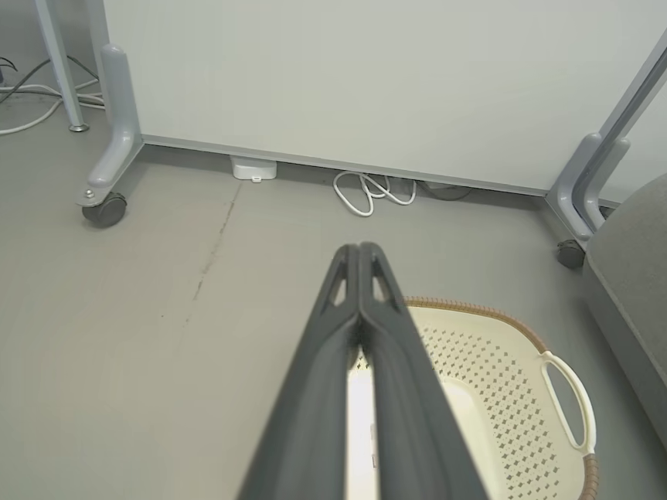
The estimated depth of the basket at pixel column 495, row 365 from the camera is 50.9 centimetres.
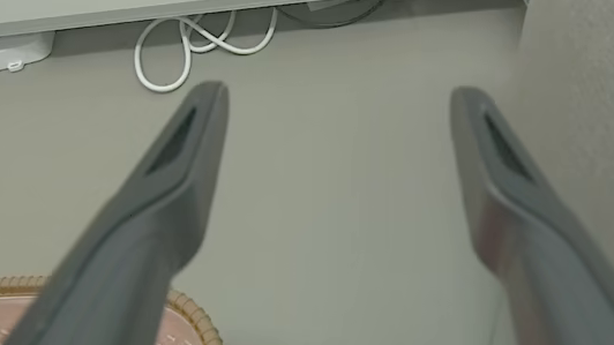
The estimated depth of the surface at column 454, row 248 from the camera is 53.8 centimetres.
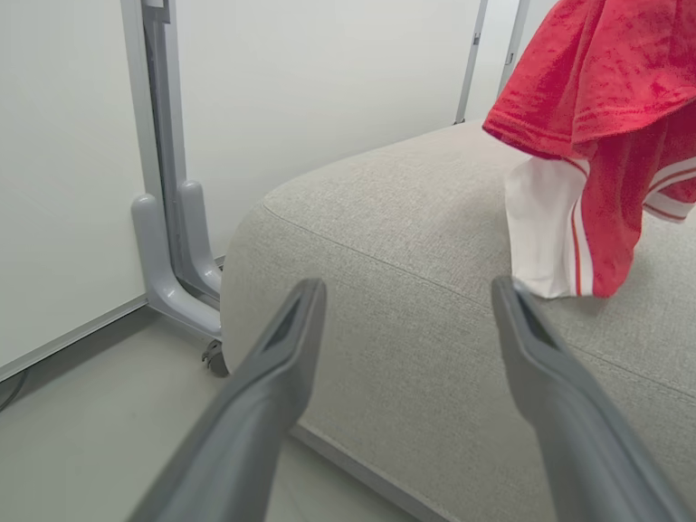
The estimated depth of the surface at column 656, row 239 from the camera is 40.2 centimetres.
